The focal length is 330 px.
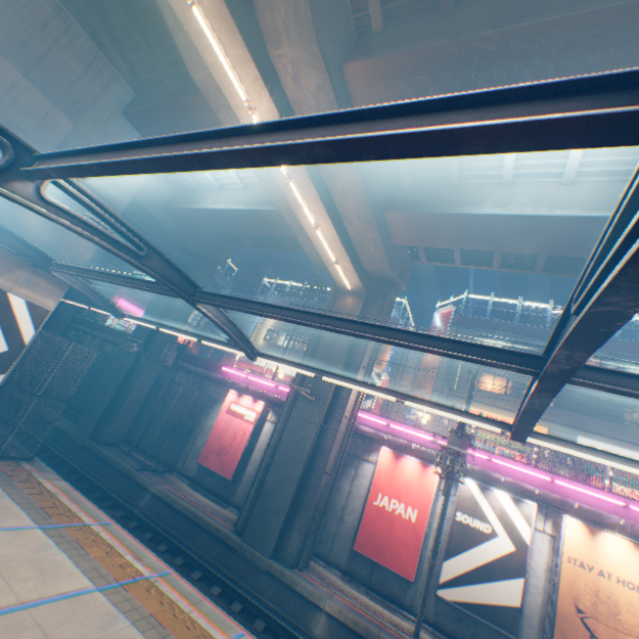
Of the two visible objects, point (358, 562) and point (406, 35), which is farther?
point (358, 562)

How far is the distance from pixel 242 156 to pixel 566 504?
1629 centimetres

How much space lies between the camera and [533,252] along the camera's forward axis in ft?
40.0

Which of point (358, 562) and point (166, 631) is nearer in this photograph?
point (166, 631)

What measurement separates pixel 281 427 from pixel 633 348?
25228 millimetres

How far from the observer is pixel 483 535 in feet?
41.1

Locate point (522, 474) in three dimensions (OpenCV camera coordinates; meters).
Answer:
(8.57, 6.55, 13.71)

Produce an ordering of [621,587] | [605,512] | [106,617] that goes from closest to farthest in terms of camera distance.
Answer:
[106,617] → [621,587] → [605,512]

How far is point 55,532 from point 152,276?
27.1ft

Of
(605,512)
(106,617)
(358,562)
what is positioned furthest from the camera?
(358,562)

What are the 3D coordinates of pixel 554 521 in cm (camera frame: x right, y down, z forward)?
(899, 774, 1243)

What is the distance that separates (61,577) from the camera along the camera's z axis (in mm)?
7485

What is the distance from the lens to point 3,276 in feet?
37.3

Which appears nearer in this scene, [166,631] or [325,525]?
[166,631]

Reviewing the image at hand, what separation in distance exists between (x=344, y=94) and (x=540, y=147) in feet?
29.4

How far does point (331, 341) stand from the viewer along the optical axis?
1646cm

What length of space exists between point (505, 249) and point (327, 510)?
13.9 metres

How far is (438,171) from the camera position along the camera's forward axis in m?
12.5

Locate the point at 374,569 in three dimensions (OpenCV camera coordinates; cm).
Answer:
(235, 1066, 1382)

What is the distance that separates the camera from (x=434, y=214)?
485 inches

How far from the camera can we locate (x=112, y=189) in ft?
45.5

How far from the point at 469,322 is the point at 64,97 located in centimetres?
2863

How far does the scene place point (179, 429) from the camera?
19445 millimetres
